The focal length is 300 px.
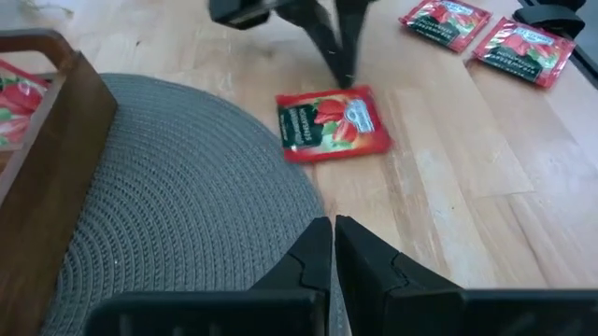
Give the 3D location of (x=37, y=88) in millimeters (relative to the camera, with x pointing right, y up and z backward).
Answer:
(-176, 56, -200)

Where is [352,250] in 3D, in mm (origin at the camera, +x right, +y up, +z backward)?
(14, -21, -81)

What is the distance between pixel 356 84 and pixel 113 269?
22.0cm

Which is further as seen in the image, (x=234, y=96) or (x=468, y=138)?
(x=234, y=96)

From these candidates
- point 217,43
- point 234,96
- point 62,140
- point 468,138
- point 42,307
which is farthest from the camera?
point 217,43

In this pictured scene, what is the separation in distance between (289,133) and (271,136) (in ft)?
0.046

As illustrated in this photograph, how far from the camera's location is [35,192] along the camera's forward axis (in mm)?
166

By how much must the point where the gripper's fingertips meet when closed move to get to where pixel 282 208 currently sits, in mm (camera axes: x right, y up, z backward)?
(-22, -5, -86)

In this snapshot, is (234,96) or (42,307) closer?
(42,307)

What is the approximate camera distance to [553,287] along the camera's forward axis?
0.527ft

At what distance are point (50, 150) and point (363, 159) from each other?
7.70 inches

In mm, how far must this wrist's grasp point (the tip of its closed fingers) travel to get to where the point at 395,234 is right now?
88

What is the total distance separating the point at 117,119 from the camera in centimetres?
24.6

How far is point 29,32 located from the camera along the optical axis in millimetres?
196

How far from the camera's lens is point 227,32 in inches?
12.32

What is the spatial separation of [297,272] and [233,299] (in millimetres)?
31

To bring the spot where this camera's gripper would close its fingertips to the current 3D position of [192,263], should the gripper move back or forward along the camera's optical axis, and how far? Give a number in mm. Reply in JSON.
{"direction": "forward", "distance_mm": 69}

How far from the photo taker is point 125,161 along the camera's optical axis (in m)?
0.222

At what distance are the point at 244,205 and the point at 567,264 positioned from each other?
191 mm

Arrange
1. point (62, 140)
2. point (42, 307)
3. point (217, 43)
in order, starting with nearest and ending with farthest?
point (42, 307) → point (62, 140) → point (217, 43)

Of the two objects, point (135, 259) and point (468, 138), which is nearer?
point (135, 259)

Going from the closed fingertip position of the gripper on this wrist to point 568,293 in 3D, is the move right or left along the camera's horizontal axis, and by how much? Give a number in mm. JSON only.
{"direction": "right", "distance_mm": 22}

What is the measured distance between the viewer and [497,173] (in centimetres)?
20.1

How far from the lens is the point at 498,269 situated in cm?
16.7

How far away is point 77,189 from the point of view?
198 millimetres

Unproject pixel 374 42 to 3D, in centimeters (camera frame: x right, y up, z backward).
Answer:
(6.9, 12.4, -28.8)

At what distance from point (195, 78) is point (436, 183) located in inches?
8.62
